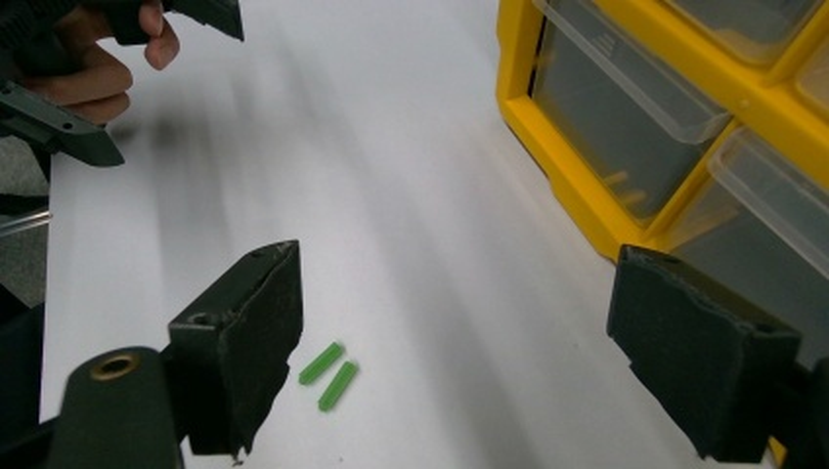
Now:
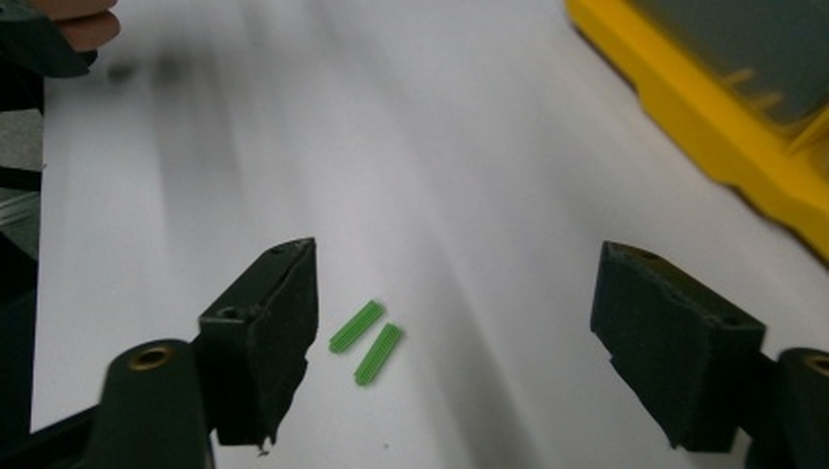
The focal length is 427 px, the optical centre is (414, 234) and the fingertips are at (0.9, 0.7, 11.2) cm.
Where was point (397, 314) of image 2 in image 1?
[354, 354]
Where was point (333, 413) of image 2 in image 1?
[299, 433]
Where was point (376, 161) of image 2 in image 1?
[342, 225]
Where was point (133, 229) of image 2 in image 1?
[133, 275]
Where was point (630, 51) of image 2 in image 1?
[542, 151]
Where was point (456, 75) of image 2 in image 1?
[411, 154]
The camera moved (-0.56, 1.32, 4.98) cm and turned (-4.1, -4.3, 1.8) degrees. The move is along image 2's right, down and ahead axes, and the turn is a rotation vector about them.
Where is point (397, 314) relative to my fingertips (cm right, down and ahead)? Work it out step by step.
Match in image 1: (354, 354)
Lens distortion: small
Without the rotation = (354, 354) rotated by (4.1, 4.3, -1.8) degrees = (390, 322)
Shift in y = 322 - 314 = 8 px, too small to triangulate
Depth by eye ≈ 17.5 cm
Right of the camera = (x - centre x) * depth / focal length = (397 - 414) * 17.5 / 427 = -0.7 cm
Down from the camera = (y - centre y) * depth / focal length = (314 - 234) * 17.5 / 427 = 3.3 cm
Offset = (right, down, depth) - fingertips = (-0.7, 3.3, 17.5) - (0.9, 0.7, 11.2) = (-1.6, 2.6, 6.3) cm
Between the fingers? no
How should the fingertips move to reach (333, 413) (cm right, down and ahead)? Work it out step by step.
Match in image 1: (299, 433)
Lens distortion: small
Without the rotation = (299, 433) rotated by (4.1, 4.3, -1.8) degrees = (341, 397)
Shift in y = 397 - 413 = -16 px
Pixels from centre = 397 - 234 = 163 px
Depth = (focal length * move down - pixels from centre * move ahead) / shift = (427 * 1.32 - 163 * 4.98) / (-16) = (563.64 - 811.74) / (-16) = -248.1 / (-16) = 15.5 cm
Right of the camera = (x - centre x) * depth / focal length = (333 - 414) * 15.5 / 427 = -2.9 cm
Down from the camera = (y - centre y) * depth / focal length = (413 - 234) * 15.5 / 427 = 6.5 cm
Offset = (right, down, depth) - fingertips = (-2.9, 6.5, 15.5) - (0.9, 0.7, 11.2) = (-3.8, 5.8, 4.3) cm
Between the fingers? no
